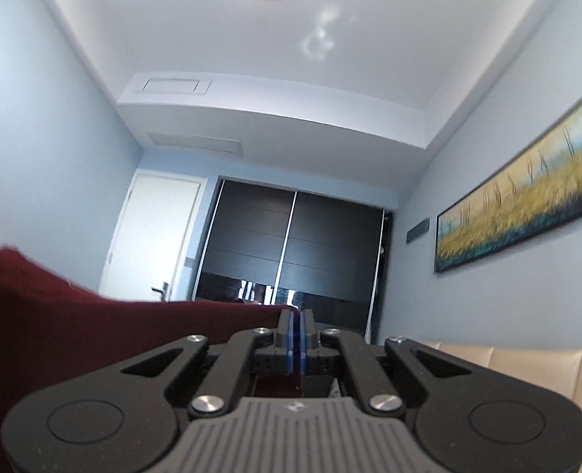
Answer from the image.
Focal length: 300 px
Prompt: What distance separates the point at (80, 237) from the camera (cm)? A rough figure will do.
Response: 218 centimeters

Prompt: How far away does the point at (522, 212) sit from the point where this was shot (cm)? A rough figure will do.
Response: 101 centimeters

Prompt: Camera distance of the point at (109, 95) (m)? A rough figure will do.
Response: 2.05 meters

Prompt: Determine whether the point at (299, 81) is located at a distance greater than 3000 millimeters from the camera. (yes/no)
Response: No

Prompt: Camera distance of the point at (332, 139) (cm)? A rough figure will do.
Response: 232 centimeters

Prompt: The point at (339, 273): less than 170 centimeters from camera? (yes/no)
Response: No

